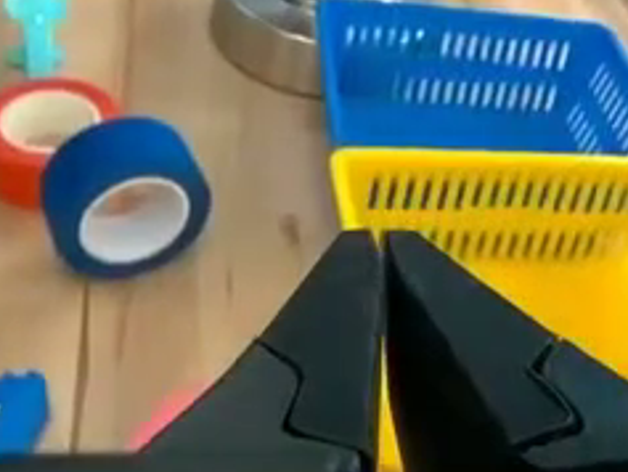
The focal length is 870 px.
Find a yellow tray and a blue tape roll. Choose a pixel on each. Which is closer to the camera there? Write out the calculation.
Yellow tray: at (589, 232), depth: about 36.4 cm
Blue tape roll: at (123, 200), depth: about 33.0 cm
Comparison: 33.0 < 36.4
Closer to the camera: blue tape roll
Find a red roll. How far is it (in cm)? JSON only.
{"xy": [35, 112], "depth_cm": 38.0}
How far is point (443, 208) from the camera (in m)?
0.345
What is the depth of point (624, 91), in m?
0.410
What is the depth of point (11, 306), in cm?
32.0
